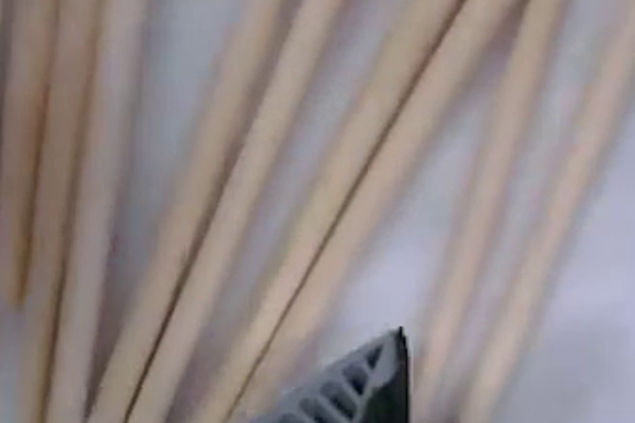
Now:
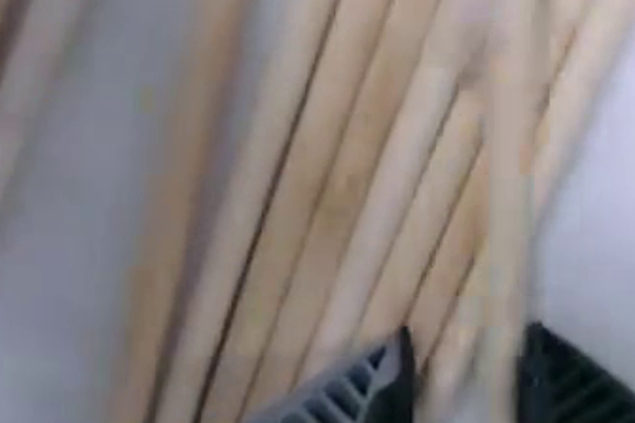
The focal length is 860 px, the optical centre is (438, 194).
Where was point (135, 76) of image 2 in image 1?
out of view
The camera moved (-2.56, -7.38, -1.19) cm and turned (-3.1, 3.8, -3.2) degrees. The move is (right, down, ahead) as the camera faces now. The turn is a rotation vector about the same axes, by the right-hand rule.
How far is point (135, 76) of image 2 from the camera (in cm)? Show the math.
Same point in image 1: out of view, so can't triangulate
Depth ≈ 14.2 cm
